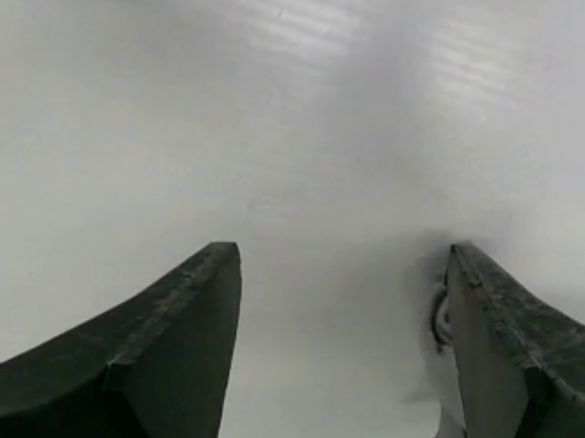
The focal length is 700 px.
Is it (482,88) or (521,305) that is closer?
(521,305)

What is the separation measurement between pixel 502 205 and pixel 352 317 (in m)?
0.074

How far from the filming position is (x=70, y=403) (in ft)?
0.236

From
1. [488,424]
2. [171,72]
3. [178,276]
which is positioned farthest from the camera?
[171,72]

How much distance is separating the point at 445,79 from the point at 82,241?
12.8 centimetres

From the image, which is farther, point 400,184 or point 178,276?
point 400,184

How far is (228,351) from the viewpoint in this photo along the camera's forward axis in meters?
0.136

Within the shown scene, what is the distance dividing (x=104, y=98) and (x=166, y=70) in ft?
0.065

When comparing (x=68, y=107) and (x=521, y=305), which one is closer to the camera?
(x=521, y=305)

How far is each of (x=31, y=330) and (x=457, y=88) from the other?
0.169 metres

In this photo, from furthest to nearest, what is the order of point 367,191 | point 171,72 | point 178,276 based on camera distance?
point 367,191 > point 171,72 > point 178,276

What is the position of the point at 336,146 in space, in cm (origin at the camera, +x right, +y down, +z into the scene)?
(1.5, -2.4, 22.5)

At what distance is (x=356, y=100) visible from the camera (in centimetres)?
21.5

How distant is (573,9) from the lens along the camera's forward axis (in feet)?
0.668

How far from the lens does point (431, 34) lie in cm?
20.3

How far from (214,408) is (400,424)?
22.5 cm

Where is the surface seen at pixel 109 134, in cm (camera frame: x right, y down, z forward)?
(-5.3, -2.5, 21.1)

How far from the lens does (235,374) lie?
0.289 meters

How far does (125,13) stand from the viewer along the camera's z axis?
0.188 meters

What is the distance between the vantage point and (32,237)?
231mm

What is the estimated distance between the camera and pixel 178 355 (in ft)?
0.337

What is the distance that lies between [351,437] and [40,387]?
0.272m

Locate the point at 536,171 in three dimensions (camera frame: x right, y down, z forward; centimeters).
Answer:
(8.8, -1.7, 24.4)
